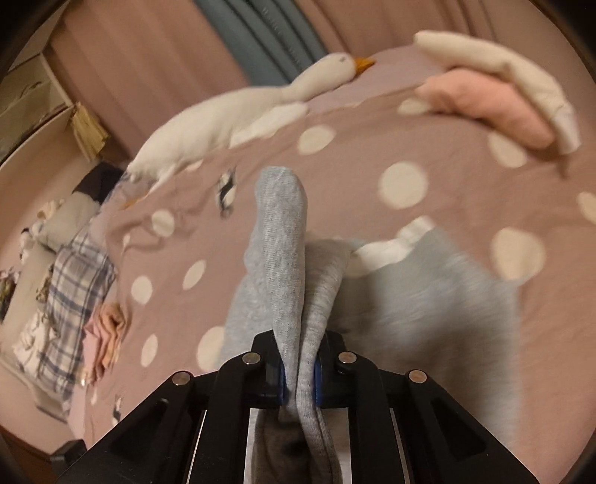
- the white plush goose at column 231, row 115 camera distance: 52.7 centimetres
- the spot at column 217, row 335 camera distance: 29.4 centimetres
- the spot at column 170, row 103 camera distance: 93.0 centimetres
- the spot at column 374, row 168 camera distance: 31.3 centimetres
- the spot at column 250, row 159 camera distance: 43.4 centimetres
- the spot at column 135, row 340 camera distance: 40.3 centimetres
